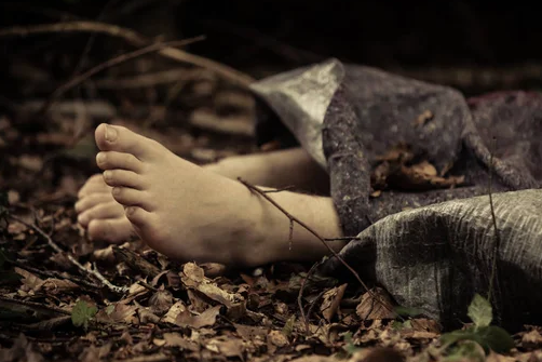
> In this picture, how far from the camera is the thin twig located at (493, 226) (inches)?
34.9 inches
> How much extra depth does the brown leaf located at (421, 177) have over the green leaf located at (482, 338) (inches)?
10.2 inches
> Estimate the distance that separates the brown leaf located at (421, 177) and the bare branch located at (71, 257). Report lengths in inches.
17.1 inches
> I'm wondering how far the thin twig located at (493, 226) is from the surface at (464, 158). Report lengths in inches.
9.9 inches
> So how far away from us is the bare branch located at (71, 257) in this picture (inches)?
41.9 inches
> When you look at this photo, can you tell me which of the two, the surface at (147, 312) or the surface at (464, 158), is positioned farther away from the camera that took it?
the surface at (464, 158)
> So how far away from us is the surface at (235, 188) in this picture (inches)?
40.7 inches
